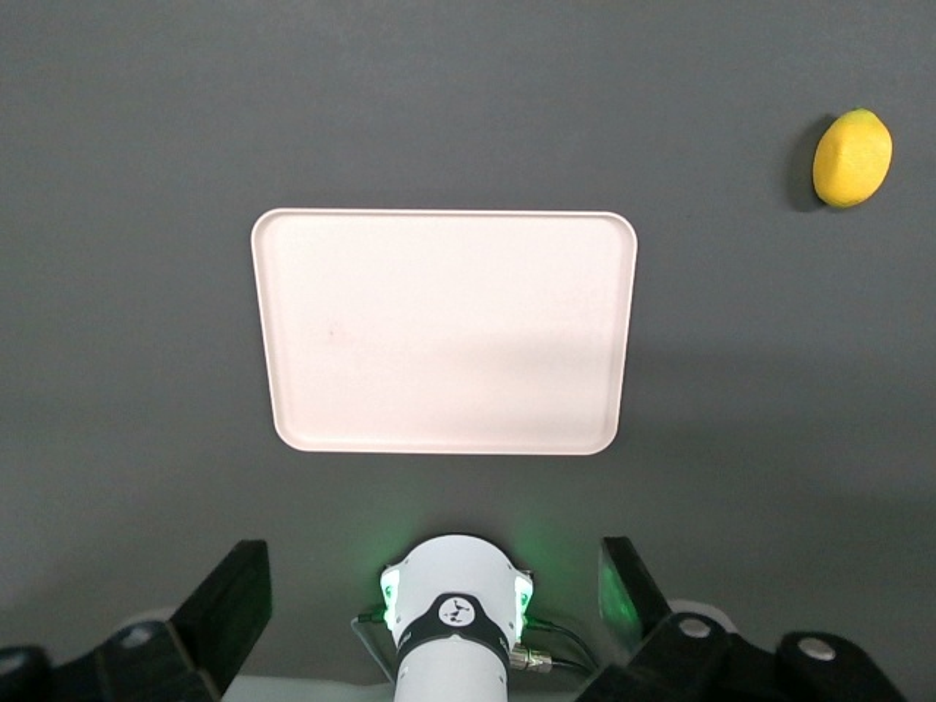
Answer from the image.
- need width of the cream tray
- 26.1 cm
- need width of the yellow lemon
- 6.3 cm
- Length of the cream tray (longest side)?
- 37.5 cm
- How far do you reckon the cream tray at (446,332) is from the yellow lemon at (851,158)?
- 39.3 cm
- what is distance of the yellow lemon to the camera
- 48.2 cm
